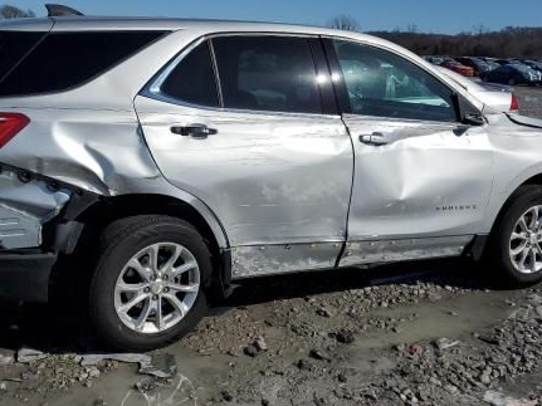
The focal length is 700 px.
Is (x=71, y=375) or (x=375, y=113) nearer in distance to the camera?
(x=71, y=375)

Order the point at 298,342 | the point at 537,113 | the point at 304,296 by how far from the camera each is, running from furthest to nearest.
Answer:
the point at 537,113, the point at 304,296, the point at 298,342

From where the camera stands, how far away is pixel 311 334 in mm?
4235

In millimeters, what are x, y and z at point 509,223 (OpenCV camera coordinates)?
(1669, 140, 4951)

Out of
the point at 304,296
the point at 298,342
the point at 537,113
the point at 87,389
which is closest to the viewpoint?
the point at 87,389

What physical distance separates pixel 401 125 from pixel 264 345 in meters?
1.63

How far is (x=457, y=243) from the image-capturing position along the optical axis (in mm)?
4833

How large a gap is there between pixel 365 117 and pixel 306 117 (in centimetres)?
43

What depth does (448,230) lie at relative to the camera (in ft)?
15.5

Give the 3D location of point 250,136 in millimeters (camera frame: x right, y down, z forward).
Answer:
(-114, -376, 3919)

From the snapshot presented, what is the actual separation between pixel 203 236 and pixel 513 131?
2384 millimetres

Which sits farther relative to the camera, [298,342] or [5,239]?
[298,342]

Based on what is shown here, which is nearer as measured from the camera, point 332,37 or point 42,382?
point 42,382

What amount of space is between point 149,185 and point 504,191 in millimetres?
2579

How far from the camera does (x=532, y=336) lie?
14.2ft

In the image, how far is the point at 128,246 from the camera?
3611mm

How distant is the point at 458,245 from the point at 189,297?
1.99 meters

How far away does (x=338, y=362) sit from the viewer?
3.89 m

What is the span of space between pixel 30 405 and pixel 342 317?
6.70 feet

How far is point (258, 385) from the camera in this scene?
358cm

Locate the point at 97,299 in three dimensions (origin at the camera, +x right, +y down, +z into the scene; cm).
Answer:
(-91, 51, 360)

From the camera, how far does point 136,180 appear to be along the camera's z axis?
360 centimetres

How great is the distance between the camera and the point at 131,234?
142 inches
